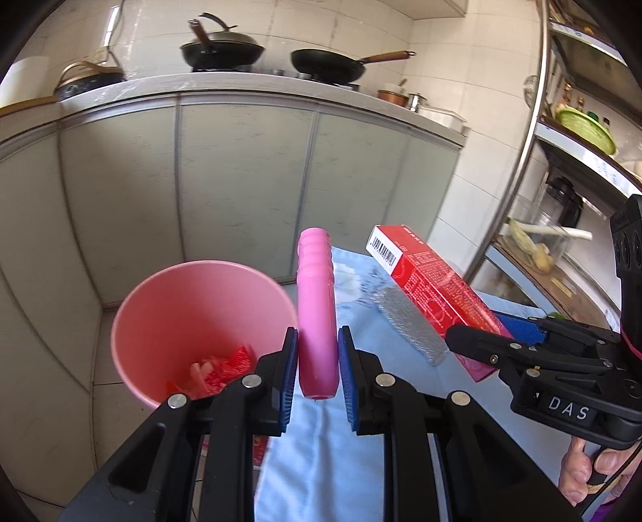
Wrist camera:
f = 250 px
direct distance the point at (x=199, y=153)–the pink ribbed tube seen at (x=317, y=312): 0.639 m
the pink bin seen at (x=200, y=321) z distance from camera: 0.359 m
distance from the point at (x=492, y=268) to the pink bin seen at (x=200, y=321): 1.067 m
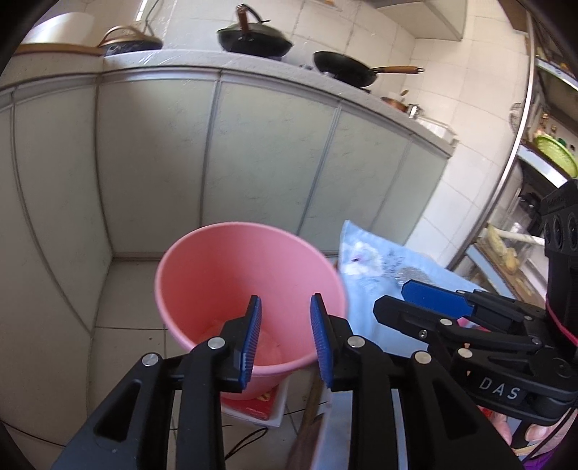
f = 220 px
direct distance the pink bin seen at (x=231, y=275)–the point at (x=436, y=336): 0.321 m
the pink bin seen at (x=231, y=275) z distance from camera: 0.362 m
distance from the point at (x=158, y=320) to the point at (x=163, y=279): 0.546 m
